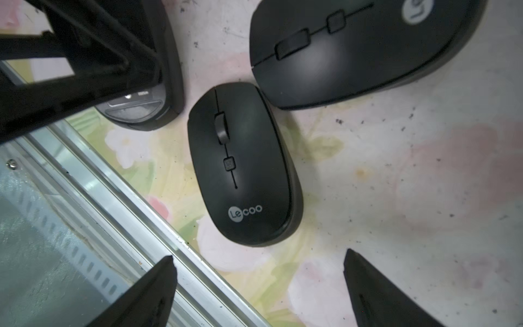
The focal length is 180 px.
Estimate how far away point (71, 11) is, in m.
0.061
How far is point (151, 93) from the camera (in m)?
0.117
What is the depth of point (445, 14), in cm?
6.4
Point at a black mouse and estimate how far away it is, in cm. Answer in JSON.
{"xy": [244, 166], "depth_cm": 9.9}
